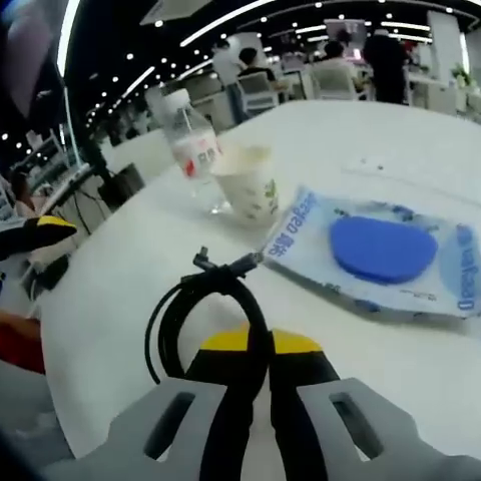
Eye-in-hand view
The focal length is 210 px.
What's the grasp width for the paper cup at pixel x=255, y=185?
5.5 cm.
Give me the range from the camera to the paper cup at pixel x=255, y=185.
21.0 cm.
